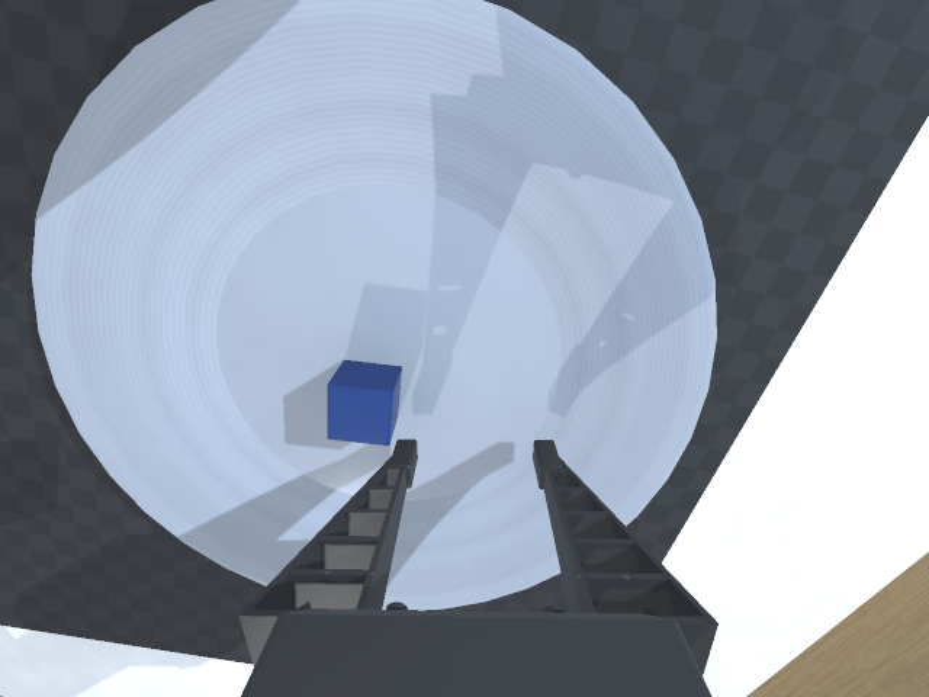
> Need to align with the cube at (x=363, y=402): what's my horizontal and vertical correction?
4.2 centimetres left; 3.0 centimetres up.
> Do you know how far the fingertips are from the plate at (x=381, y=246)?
~9.3 centimetres.
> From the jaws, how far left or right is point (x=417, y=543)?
2.8 centimetres left.
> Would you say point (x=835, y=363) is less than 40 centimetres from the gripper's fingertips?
Yes.
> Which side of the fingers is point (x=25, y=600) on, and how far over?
25.9 centimetres left.
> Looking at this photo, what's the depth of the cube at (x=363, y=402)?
~15.5 centimetres.
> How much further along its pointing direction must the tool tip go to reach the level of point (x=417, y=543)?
~0.6 centimetres.
